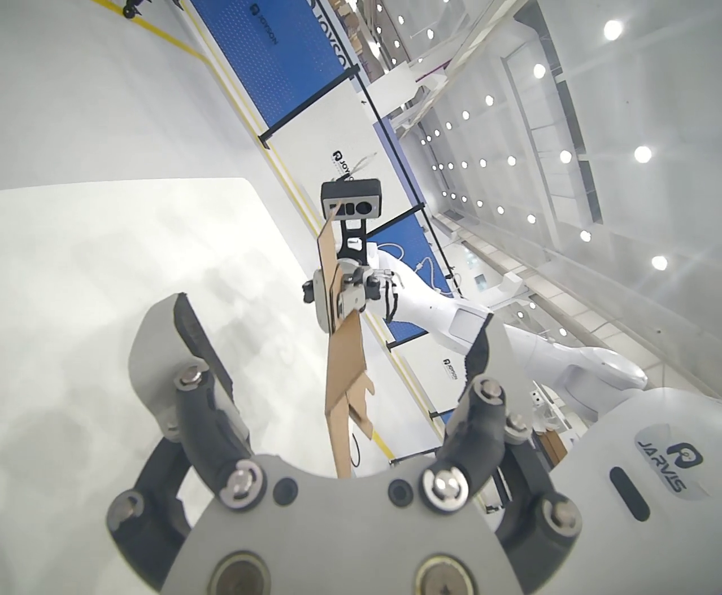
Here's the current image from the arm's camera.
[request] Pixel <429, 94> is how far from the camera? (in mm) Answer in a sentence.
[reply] From where the picture was taken, pixel <429, 94> is about 5603 mm away.
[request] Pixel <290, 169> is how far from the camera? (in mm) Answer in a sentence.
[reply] From where the picture was taken, pixel <290, 169> is about 2864 mm away.
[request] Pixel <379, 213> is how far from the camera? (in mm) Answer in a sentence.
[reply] From where the picture was taken, pixel <379, 213> is about 307 mm away.
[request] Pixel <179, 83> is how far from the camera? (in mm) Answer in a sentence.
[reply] From where the picture was taken, pixel <179, 83> is about 1736 mm away.
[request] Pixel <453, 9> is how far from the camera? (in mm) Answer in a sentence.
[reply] From where the picture was taken, pixel <453, 9> is about 4069 mm away.
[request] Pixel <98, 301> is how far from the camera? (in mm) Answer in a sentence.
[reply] From where the picture was taken, pixel <98, 301> is about 226 mm away.
